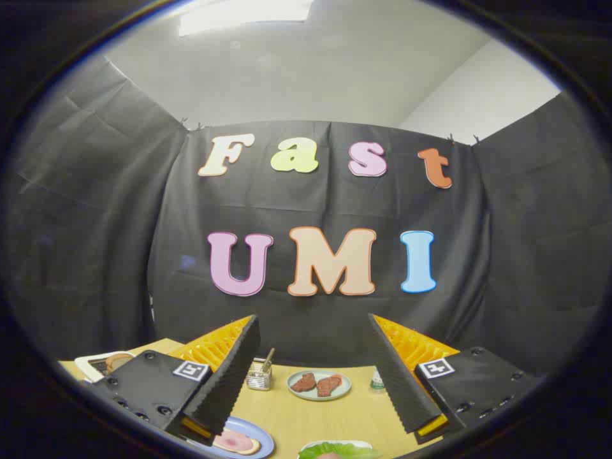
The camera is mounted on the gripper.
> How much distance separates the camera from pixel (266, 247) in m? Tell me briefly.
0.847 m from the camera.
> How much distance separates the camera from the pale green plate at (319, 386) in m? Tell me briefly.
0.466 m from the camera.
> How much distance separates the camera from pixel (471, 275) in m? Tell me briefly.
0.708 m from the camera.
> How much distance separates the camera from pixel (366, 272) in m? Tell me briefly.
0.783 m from the camera.
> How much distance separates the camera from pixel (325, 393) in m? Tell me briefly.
0.424 m from the camera.
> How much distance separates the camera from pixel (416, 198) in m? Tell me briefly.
0.843 m from the camera.
